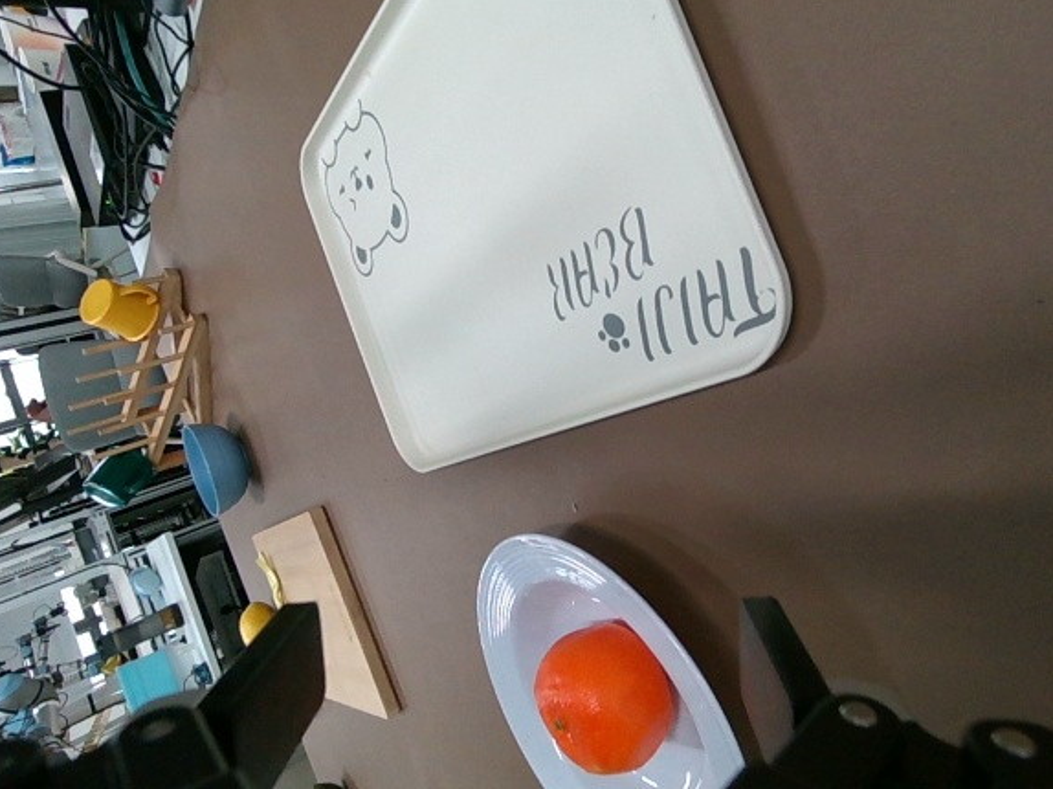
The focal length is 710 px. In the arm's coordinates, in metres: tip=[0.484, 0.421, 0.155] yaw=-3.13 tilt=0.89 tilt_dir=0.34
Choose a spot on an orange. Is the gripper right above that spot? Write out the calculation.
Orange: at (602, 687)
Going straight down, the gripper lands at: (868, 412)
Offset right in the picture ≈ -0.091 m
Offset up in the picture ≈ -0.171 m
Picture right, in the arm's axes = (cos(yaw), sin(yaw)) = (cos(-3.13), sin(-3.13)) = (-1.000, -0.012)
Picture up, in the arm's axes = (-sin(yaw), cos(yaw)) = (0.012, -1.000)
Move = offset right × picture right + offset up × picture up = -0.091 × (-1.000, -0.012) + (-0.171) × (0.012, -1.000) = (0.089, 0.172) m
Goal = tip + move = (0.484, 0.421) + (0.089, 0.172) = (0.573, 0.593) m
Distance to move = √(0.089² + 0.172²) = 0.194 m
Lined up (within 0.02 m)? 0.194 ≥ 0.02, so no
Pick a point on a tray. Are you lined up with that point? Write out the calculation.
Tray: at (553, 257)
Going straight down, the gripper lands at: (868, 412)
Offset right in the picture ≈ -0.173 m
Offset up in the picture ≈ 0.028 m
Picture right, in the arm's axes = (cos(yaw), sin(yaw)) = (cos(-3.13), sin(-3.13)) = (-1.000, -0.012)
Picture up, in the arm's axes = (-sin(yaw), cos(yaw)) = (0.012, -1.000)
Move = offset right × picture right + offset up × picture up = -0.173 × (-1.000, -0.012) + 0.028 × (0.012, -1.000) = (0.173, -0.026) m
Goal = tip + move = (0.484, 0.421) + (0.173, -0.026) = (0.657, 0.395) m
Distance to move = √(0.173² + (-0.026)²) = 0.175 m
Lined up (within 0.02 m)? 0.175 ≥ 0.02, so no
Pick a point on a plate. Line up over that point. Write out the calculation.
Plate: at (542, 588)
Going straight down, the gripper lands at: (868, 412)
Offset right in the picture ≈ -0.166 m
Offset up in the picture ≈ -0.166 m
Picture right, in the arm's axes = (cos(yaw), sin(yaw)) = (cos(-3.13), sin(-3.13)) = (-1.000, -0.012)
Picture up, in the arm's axes = (-sin(yaw), cos(yaw)) = (0.012, -1.000)
Move = offset right × picture right + offset up × picture up = -0.166 × (-1.000, -0.012) + (-0.166) × (0.012, -1.000) = (0.164, 0.168) m
Goal = tip + move = (0.484, 0.421) + (0.164, 0.168) = (0.648, 0.589) m
Distance to move = √(0.164² + 0.168²) = 0.235 m
Lined up before moving (within 0.02 m)? 0.235 ≥ 0.02, so no
